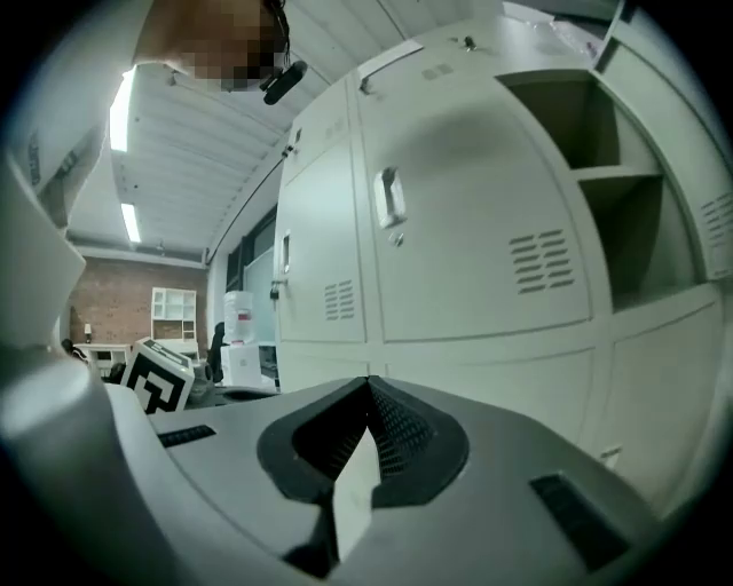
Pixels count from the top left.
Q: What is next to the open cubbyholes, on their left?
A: A closed locker door with a handle and vent slots is to the left of the cubbyholes.
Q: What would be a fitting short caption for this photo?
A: Gripper facing pale metal lockers
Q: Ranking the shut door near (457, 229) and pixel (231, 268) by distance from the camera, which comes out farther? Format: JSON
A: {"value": "pixel (231, 268)"}
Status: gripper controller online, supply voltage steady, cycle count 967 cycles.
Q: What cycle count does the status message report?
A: 967 cycles
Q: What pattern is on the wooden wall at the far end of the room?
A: The far wall is brick, not wooden.
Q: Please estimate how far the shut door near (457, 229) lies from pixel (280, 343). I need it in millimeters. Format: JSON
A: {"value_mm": 443}
